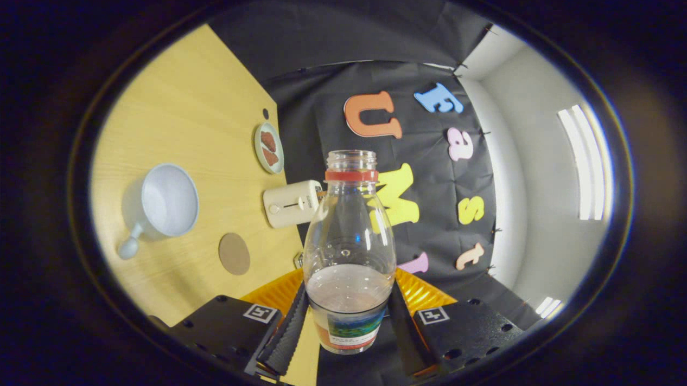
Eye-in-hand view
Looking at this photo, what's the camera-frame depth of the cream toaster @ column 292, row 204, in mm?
474 millimetres
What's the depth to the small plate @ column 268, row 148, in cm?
58.1 centimetres
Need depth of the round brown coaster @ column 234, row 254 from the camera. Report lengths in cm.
29.8 centimetres
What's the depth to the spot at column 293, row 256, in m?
0.618 metres
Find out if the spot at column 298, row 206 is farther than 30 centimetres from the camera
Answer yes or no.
Yes
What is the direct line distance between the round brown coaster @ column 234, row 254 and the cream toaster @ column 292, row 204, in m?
0.225 metres
